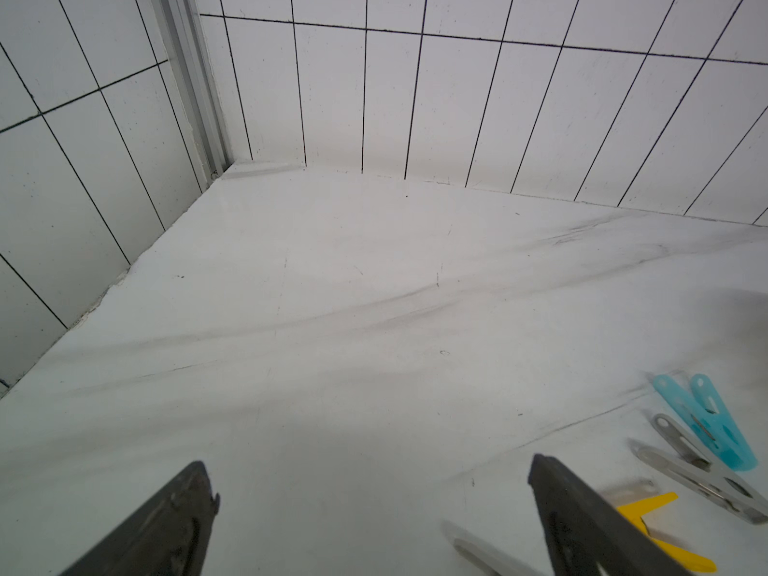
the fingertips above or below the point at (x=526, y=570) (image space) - above
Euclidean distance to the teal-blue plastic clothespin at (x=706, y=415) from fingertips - 23.3 centimetres
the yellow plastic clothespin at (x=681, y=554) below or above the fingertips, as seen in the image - below
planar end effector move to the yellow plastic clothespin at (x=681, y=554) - 14.8 centimetres right, 8.4 centimetres down
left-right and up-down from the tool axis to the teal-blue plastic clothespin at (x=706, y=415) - 20.9 centimetres right, 6.6 centimetres down
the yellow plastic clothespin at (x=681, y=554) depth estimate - 15.1 centimetres
